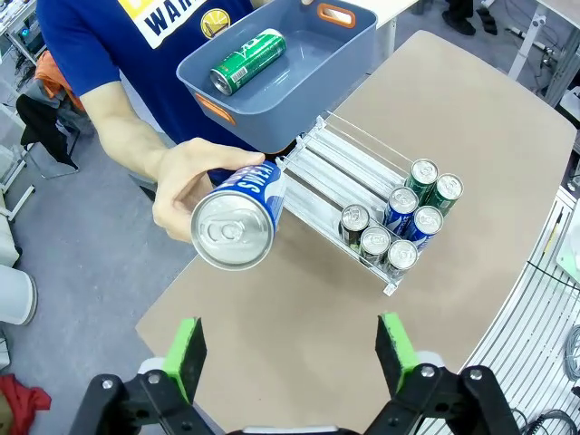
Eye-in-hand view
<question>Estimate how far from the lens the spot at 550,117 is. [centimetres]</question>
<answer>That's 69.7 centimetres.</answer>
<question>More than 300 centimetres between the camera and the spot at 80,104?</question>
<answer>No.</answer>
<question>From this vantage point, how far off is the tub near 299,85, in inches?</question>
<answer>Its depth is about 15.0 inches.</answer>
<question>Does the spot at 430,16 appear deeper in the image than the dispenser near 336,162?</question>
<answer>Yes.</answer>
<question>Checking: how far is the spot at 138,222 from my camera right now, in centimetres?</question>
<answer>About 180.7 centimetres from the camera.</answer>
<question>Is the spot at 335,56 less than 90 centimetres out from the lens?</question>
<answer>Yes.</answer>
